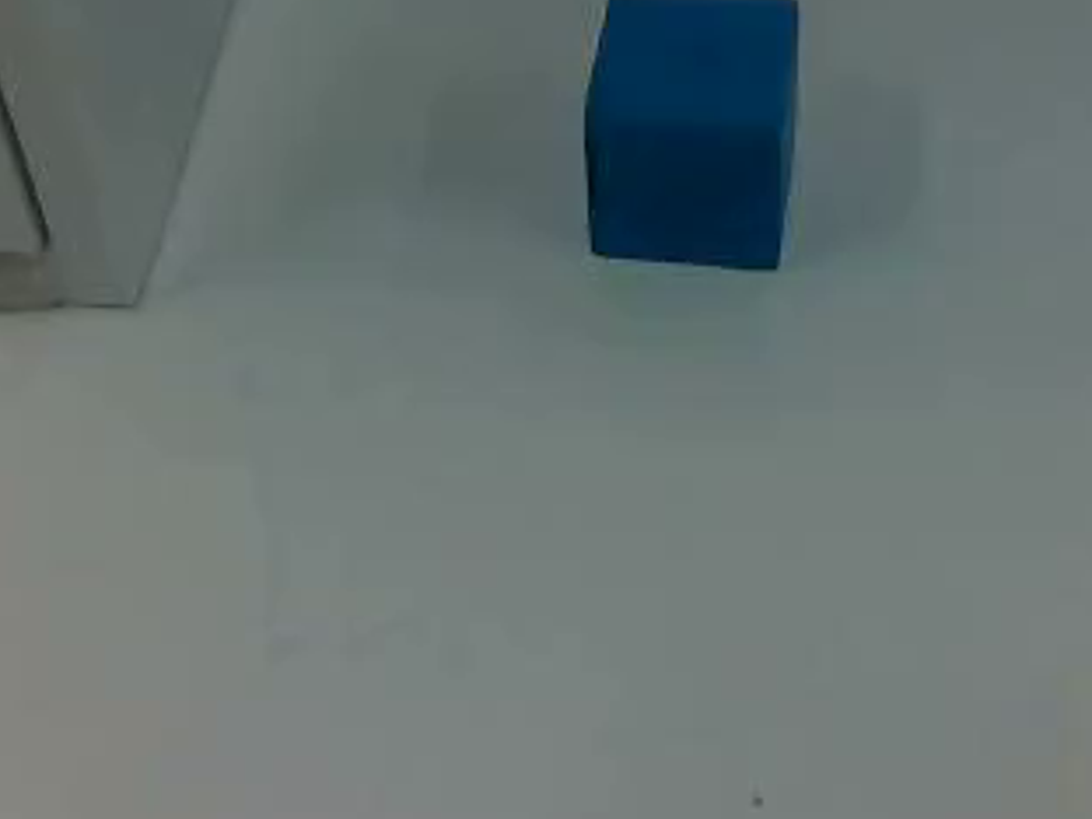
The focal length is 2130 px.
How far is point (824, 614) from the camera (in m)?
0.47
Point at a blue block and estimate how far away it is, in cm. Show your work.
Location: (691, 103)
Edges: (585, 121), (791, 135)
Size in pixels = sqrt((791 - 585)^2 + (135 - 121)^2) = 206 px
Actual size ≈ 5.0 cm
Distance = focal length * actual size / size in pixels = 2130 * 5.0 / 206 = 51.7 cm
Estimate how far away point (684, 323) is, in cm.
53.2
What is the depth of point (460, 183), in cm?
56.7
